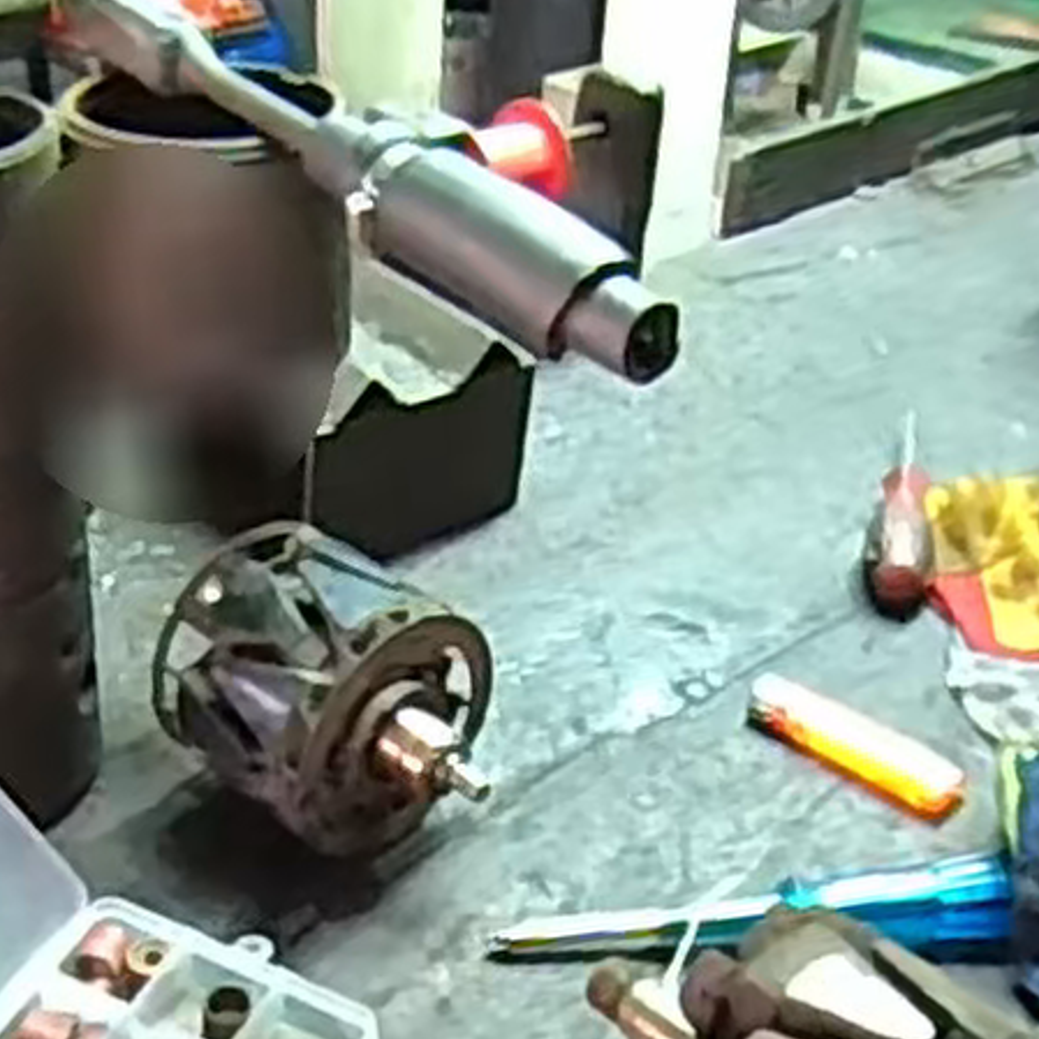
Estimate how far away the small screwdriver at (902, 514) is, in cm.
76.3
